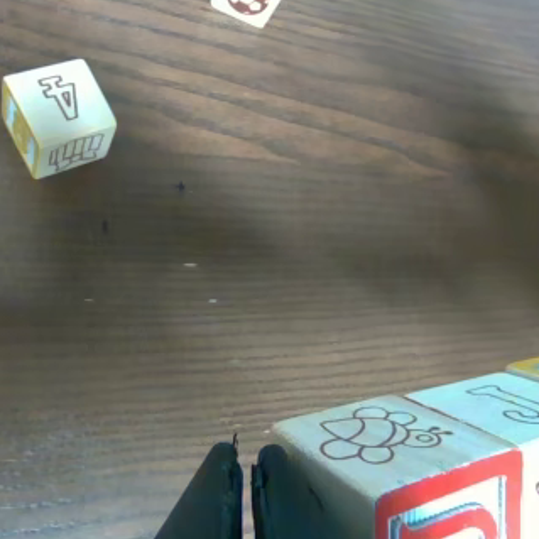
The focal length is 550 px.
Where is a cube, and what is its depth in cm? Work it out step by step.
Position in the image: (56, 110)
Opposite edges: (42, 68), (75, 166)
Span in pixels = √((75 - 42)² + (166 - 68)²) = 103 px
Real span ≈ 3.6 cm
Depth = focal length × real span / span in pixels = 550 × 3.6 / 103 = 19.2 cm
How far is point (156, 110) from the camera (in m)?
0.243
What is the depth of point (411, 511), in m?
0.075
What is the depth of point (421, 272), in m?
0.280
